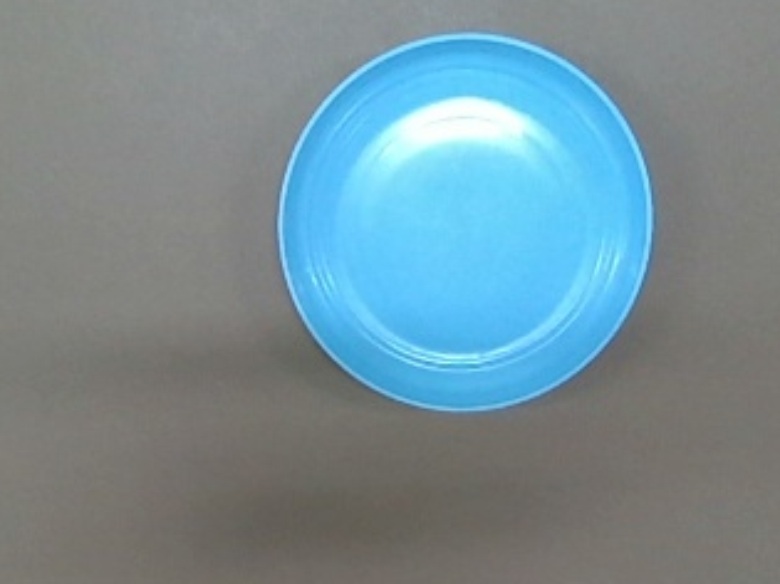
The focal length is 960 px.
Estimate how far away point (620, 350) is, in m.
0.55
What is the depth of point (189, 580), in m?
0.59
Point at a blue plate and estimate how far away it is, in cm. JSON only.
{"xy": [469, 221], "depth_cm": 52.3}
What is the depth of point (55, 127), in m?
0.51
